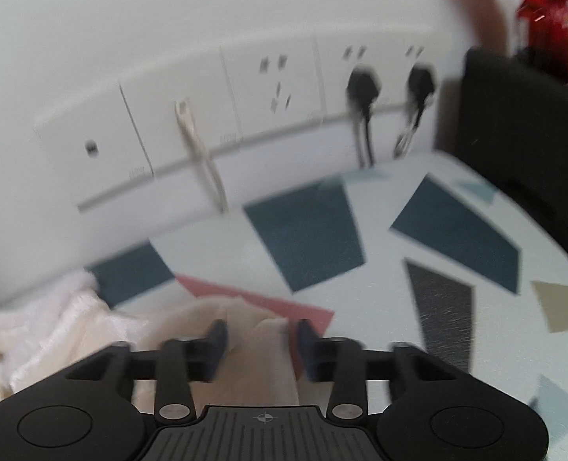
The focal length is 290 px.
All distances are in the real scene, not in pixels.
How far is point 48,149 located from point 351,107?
0.969 ft

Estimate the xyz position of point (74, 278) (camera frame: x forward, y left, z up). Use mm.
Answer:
(195, 170, -36)

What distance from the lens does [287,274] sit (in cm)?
22.6

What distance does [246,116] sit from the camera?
0.257m

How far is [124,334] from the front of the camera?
17.5 centimetres

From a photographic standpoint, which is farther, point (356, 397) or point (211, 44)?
point (211, 44)

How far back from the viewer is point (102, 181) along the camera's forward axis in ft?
0.775

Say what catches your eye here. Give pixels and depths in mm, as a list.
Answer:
- wall sockets (275, 84): 248 mm

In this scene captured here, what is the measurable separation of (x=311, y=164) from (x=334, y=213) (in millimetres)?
69

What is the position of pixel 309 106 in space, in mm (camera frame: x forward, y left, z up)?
(272, -26, 121)

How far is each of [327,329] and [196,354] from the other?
11.7 cm

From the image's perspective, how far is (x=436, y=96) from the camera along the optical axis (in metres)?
0.314

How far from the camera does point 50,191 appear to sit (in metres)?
0.216

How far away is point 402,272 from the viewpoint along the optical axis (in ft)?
0.695

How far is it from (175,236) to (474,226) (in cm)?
28.9

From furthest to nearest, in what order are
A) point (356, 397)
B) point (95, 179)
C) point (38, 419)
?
1. point (95, 179)
2. point (356, 397)
3. point (38, 419)

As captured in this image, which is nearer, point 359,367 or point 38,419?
point 38,419

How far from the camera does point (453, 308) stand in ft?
0.594
